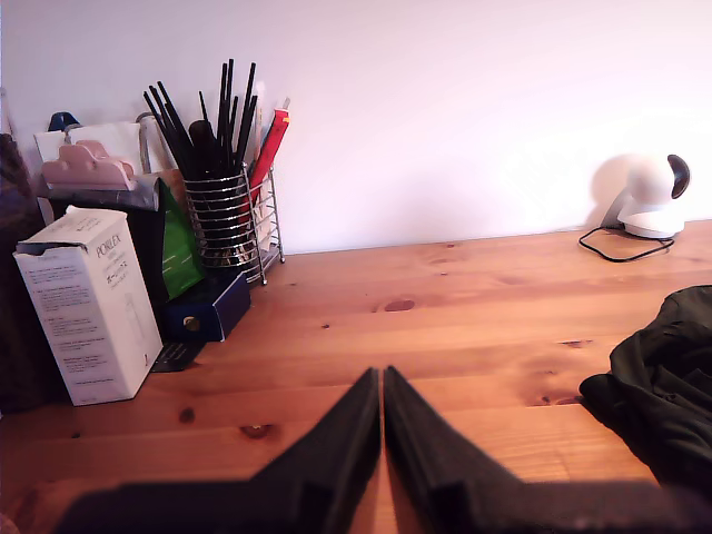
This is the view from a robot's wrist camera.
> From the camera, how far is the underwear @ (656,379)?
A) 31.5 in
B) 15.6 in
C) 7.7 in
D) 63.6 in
B
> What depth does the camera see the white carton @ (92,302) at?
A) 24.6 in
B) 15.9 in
B
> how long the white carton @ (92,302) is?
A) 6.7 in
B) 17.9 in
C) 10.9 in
A
